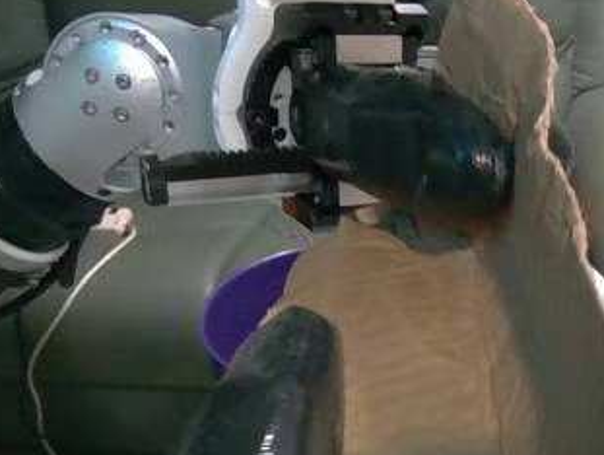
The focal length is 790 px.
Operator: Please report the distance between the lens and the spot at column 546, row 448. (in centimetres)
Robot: ~11.2 centimetres.
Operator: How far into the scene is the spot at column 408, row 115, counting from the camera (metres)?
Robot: ~0.161 metres.
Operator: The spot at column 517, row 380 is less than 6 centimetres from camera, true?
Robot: Nope.
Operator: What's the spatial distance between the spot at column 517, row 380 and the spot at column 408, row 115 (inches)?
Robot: ~2.3 inches.
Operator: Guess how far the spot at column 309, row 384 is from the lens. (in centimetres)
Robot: ~7.9 centimetres.
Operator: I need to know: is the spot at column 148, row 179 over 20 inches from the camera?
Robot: Nope.
